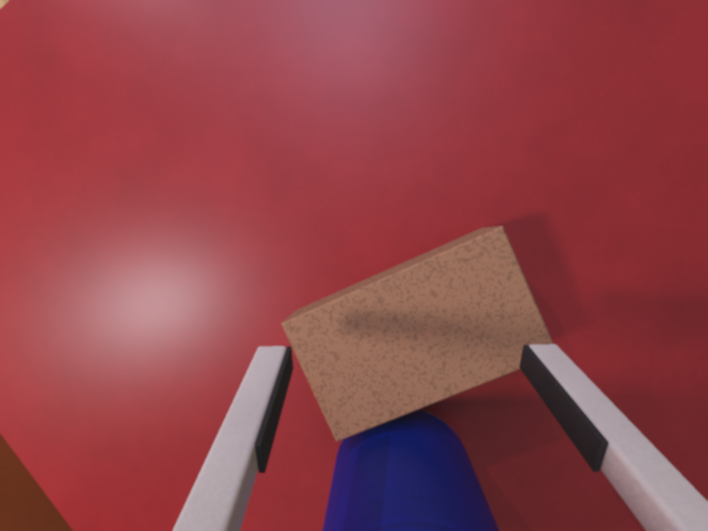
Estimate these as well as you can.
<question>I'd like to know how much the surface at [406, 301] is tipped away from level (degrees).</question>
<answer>0 degrees</answer>
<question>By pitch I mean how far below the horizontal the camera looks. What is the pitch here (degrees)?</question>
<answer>84 degrees</answer>
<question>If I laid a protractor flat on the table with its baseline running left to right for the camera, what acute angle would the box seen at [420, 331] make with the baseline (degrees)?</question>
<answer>24 degrees</answer>
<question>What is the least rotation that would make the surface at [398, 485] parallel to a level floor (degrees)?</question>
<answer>90 degrees</answer>
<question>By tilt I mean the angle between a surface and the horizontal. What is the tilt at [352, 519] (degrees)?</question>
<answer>90 degrees</answer>
